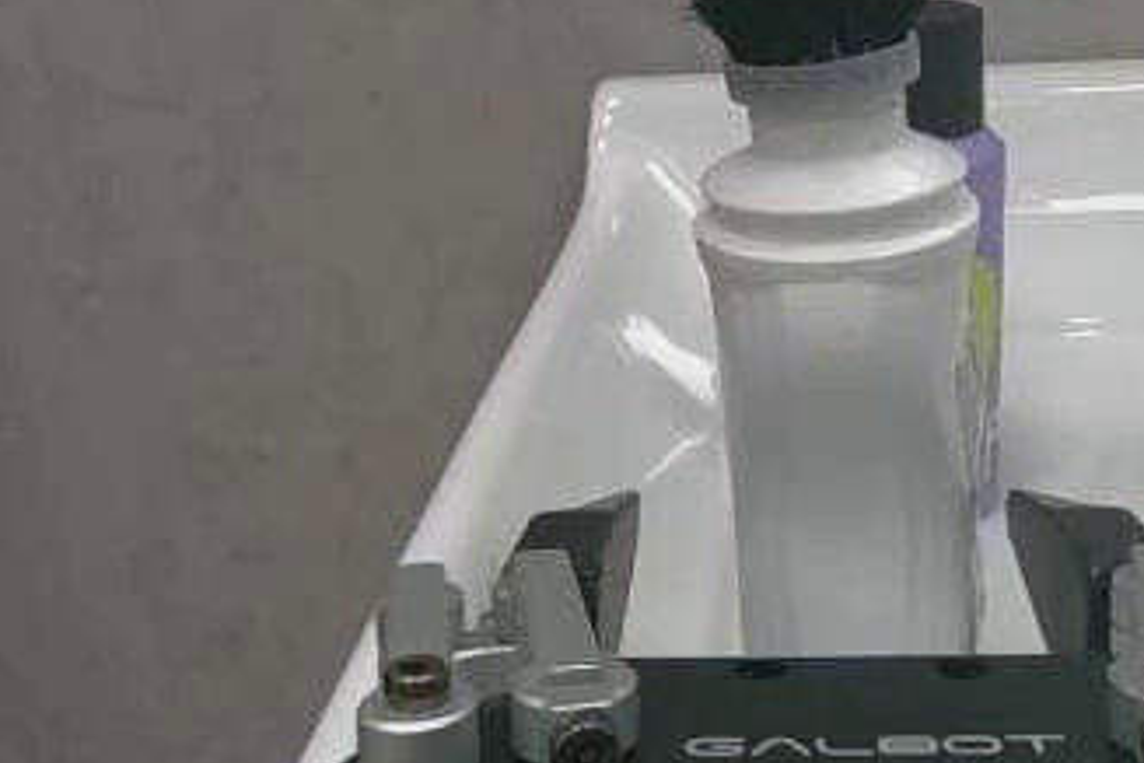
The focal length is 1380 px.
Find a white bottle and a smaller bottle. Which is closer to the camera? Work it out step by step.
White bottle: at (841, 218), depth ≈ 18.0 cm
Smaller bottle: at (949, 29), depth ≈ 30.3 cm
Comparison: 18.0 < 30.3
Answer: white bottle
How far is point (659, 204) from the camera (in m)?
0.458
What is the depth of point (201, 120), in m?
0.516
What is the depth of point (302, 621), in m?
0.587
